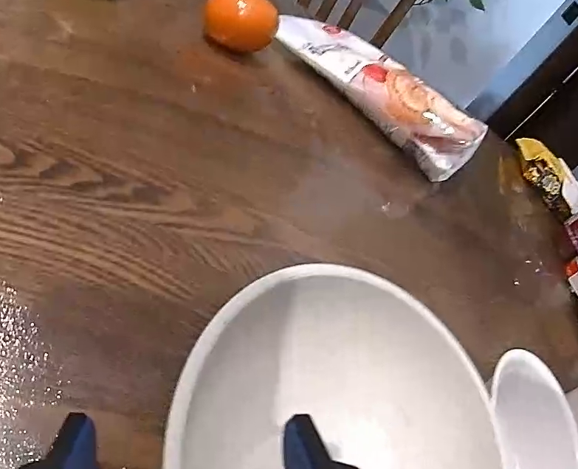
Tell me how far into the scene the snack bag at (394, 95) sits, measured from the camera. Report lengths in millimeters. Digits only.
379
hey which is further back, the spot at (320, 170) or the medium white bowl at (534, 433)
spot at (320, 170)
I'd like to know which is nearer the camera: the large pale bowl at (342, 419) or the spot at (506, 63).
large pale bowl at (342, 419)
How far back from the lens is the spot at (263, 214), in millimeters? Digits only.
248
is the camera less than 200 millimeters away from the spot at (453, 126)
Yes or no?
No.
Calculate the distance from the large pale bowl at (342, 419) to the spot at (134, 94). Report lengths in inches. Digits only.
8.4
